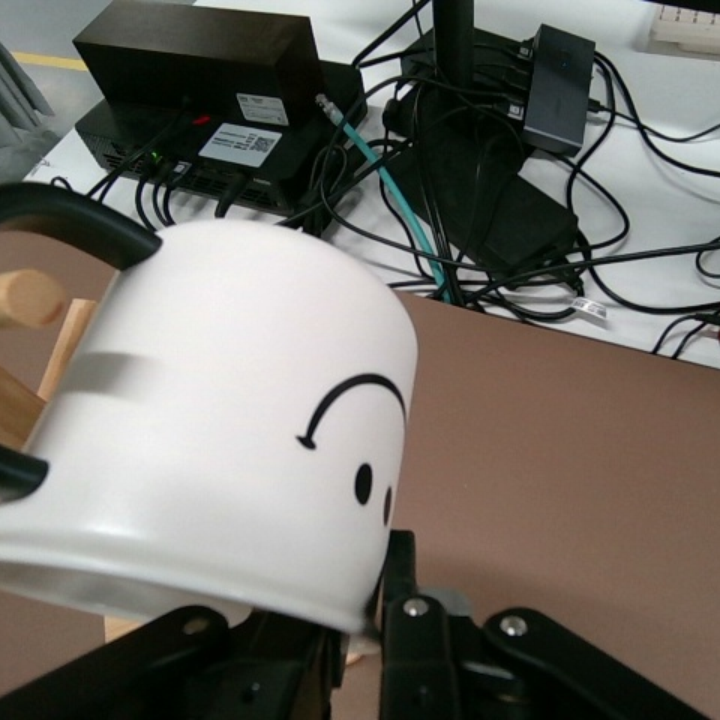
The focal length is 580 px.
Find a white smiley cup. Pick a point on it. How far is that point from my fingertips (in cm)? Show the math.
Where the fingertips would meet: pixel (370, 586), depth ≈ 16.4 cm
White smiley cup: pixel (210, 461), depth ≈ 10.4 cm
Forward = object depth - fingertip depth = 10.4 - 16.4 = -6.0 cm
Right of the fingertips ≈ -2.5 cm
Down from the fingertips ≈ -4.5 cm
Distance = sqrt(forward^2 + right^2 + down^2) = sqrt((-6.0)^2 + (-2.5)^2 + (-4.5)^2) = 7.9 cm
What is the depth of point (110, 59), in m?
0.573
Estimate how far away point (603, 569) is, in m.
0.377
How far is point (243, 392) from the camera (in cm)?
11.2
